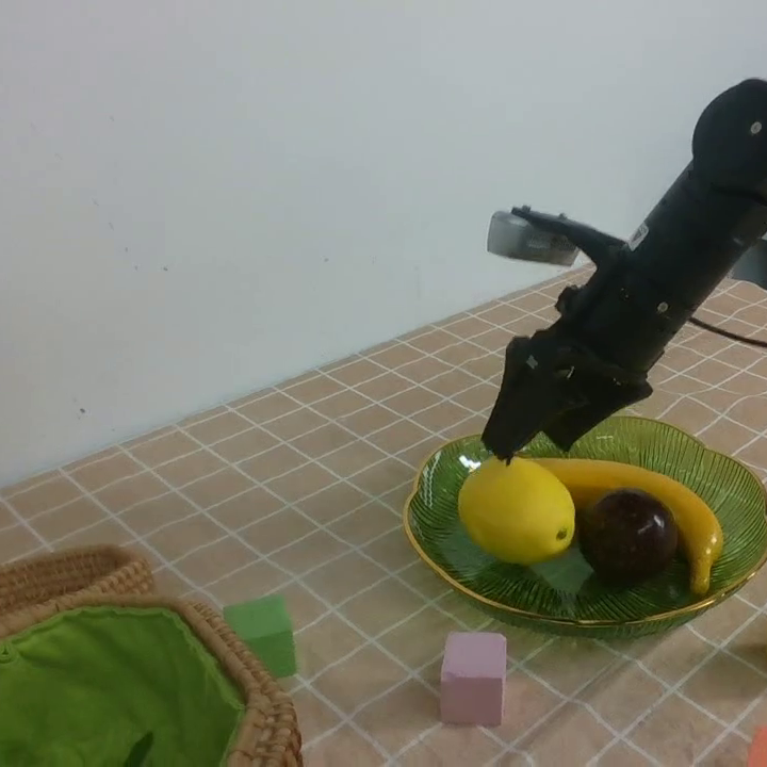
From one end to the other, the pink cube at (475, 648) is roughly 4.7 cm.
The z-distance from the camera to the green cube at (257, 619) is 53.3 cm.
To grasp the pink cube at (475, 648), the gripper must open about 3.3 cm.
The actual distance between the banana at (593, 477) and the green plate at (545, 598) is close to 9.9 cm.
